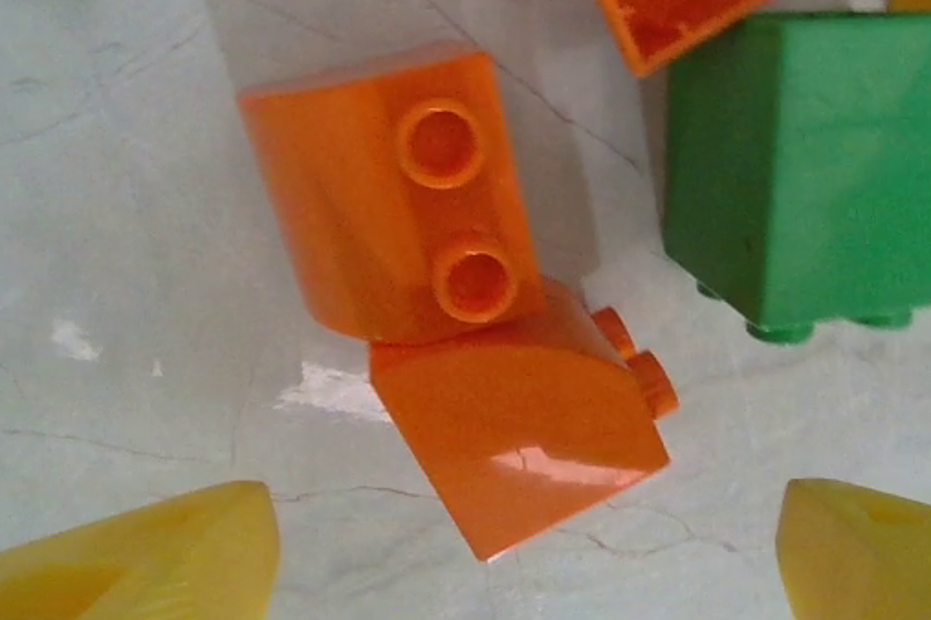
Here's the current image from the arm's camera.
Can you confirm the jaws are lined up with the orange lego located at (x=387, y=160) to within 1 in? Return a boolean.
False

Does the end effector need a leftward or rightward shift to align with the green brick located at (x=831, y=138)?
Right

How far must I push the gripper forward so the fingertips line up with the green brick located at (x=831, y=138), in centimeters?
~1.4 cm

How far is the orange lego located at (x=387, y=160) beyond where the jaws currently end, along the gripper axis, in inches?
~0.2 in

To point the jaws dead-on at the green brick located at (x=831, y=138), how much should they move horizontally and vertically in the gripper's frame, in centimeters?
Right: 3.6 cm, up: 4.6 cm

